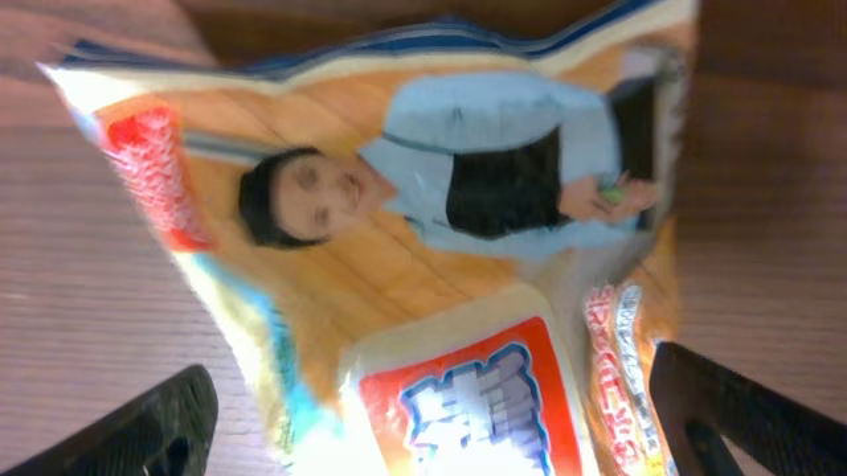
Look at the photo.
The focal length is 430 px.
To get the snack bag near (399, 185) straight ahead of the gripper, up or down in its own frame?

You'd move up.

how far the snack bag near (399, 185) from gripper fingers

I'd put it at 4.9 cm.

